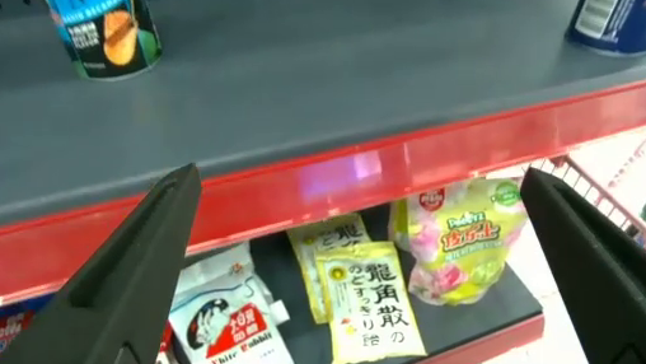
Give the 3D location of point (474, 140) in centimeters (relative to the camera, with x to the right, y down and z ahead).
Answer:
(9.8, -2.6, 27.0)

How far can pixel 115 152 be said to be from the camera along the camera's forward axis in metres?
0.247

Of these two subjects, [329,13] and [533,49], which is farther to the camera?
[329,13]

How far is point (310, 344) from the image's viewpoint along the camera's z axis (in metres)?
0.584

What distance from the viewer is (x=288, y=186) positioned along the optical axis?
0.242 metres

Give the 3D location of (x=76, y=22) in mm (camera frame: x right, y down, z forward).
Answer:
(-166, -107, 288)

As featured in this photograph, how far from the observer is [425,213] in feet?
1.801

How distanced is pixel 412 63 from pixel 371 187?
117 millimetres

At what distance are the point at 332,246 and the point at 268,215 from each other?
0.453 meters

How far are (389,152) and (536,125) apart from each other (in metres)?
0.108

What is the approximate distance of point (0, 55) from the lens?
1.175 feet

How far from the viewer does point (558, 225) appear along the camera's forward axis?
0.360 feet

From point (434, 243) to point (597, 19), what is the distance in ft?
1.060

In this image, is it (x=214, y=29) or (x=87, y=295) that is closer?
(x=87, y=295)

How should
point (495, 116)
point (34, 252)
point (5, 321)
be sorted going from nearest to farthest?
point (34, 252)
point (495, 116)
point (5, 321)

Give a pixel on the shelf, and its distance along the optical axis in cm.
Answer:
(346, 84), 29.8 cm

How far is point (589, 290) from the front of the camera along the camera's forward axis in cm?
9.4

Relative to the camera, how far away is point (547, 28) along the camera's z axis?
36.1 cm
